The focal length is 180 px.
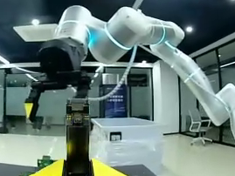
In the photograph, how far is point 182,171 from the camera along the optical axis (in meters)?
2.608

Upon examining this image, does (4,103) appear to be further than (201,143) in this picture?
Yes

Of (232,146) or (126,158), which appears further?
(232,146)

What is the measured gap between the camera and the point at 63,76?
37.3 cm

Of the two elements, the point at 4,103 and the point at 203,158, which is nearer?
the point at 203,158

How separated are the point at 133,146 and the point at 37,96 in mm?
2260

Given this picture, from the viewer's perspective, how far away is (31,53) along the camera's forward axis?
4876 mm

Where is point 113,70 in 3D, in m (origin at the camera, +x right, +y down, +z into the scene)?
(-0.135, -0.540, 5.842)

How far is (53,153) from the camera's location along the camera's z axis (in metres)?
3.546

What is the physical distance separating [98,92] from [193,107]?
9.862ft

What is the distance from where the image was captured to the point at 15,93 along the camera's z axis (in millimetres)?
5273

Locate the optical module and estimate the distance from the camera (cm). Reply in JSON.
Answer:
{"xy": [77, 129], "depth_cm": 10.1}

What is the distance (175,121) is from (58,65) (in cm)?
567.2

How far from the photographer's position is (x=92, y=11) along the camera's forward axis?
3.080 meters

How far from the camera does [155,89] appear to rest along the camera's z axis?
5.851 meters

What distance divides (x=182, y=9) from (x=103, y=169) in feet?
11.590

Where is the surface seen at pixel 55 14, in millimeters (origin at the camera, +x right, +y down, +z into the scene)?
(-1095, -1376, 3058)

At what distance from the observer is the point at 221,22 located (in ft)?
11.068
